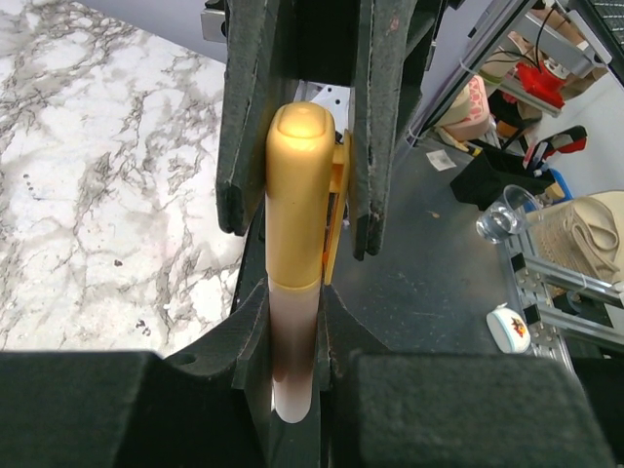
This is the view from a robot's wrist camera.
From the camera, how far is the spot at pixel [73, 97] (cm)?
About 54.0 centimetres
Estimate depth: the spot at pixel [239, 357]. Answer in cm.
About 7.5 centimetres
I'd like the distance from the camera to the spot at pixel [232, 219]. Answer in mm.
About 74 millimetres
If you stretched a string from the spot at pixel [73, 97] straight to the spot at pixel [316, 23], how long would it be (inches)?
About 22.1 inches
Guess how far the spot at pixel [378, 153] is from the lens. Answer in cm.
About 6.9 centimetres
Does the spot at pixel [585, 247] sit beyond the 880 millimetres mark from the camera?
Yes
